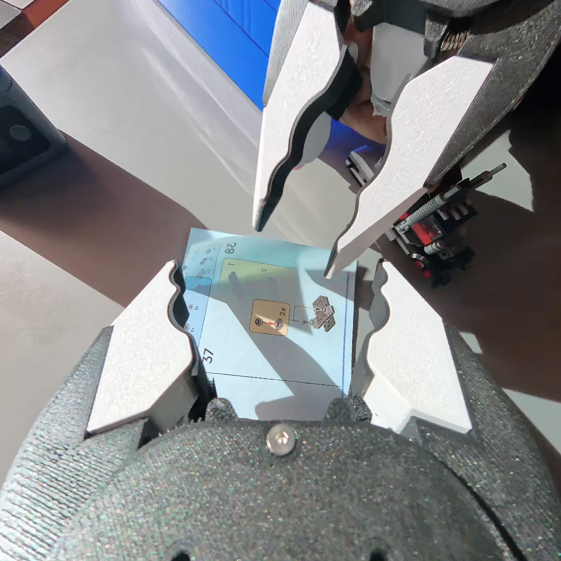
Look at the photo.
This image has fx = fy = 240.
the surface at x=521, y=405 distance from viewpoint:
176mm
more distant: the surface at x=560, y=120 or the surface at x=242, y=191:
The surface at x=560, y=120
depth to the surface at x=143, y=66:
203mm
nearer the camera, the surface at x=294, y=201 or the surface at x=308, y=361:
The surface at x=308, y=361
the surface at x=510, y=225 camera depth:
220mm
